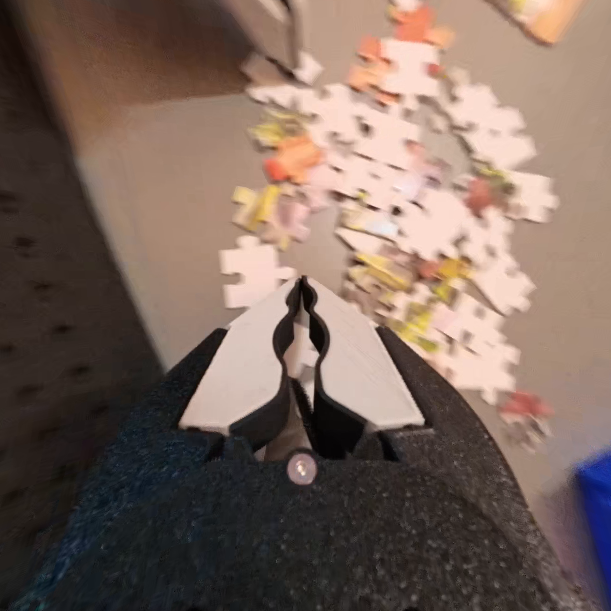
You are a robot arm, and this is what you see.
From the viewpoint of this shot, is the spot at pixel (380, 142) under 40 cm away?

Yes.

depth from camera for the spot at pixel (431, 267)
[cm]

17.1

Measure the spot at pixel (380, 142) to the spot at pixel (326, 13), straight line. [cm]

8.1

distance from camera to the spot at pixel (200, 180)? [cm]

14.8

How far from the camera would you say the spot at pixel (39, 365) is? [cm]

12.1

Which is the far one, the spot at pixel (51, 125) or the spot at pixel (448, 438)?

spot at pixel (51, 125)

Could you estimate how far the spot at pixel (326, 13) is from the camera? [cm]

15.5

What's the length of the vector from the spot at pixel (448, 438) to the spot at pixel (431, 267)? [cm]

13.4

